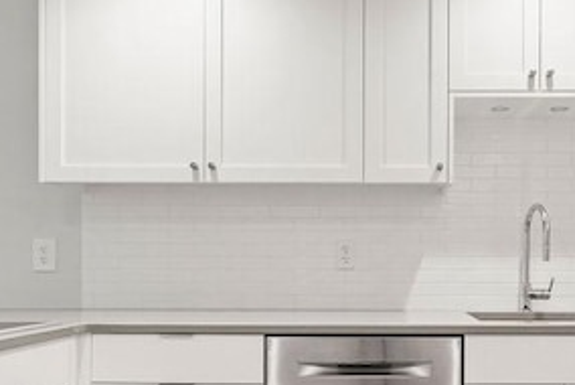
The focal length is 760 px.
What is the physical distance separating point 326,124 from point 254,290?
2.40ft

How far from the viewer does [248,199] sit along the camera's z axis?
3.01 meters

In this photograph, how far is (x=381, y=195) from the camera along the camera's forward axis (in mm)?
2950

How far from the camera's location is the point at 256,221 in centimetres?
301

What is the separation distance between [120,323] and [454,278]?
1.27 m

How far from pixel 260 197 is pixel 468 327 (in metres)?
1.08

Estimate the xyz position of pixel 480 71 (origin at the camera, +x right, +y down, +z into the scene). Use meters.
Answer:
(0.68, -0.42, 2.64)

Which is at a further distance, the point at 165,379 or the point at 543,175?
the point at 543,175

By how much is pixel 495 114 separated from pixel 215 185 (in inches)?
43.5

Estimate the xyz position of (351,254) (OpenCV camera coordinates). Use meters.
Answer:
(0.25, 0.24, 2.94)

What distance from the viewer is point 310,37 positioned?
2739 millimetres

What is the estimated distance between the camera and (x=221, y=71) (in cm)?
276

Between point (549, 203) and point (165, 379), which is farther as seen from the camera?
point (549, 203)

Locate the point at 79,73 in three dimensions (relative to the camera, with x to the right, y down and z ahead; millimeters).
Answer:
(-711, -403, 2832)

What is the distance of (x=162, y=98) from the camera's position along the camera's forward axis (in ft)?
9.15

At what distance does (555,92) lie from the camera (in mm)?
2593

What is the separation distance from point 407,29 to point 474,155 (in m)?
0.56

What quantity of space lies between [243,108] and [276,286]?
2.31ft

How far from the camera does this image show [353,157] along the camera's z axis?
8.79 ft

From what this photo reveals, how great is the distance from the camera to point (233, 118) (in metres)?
2.74
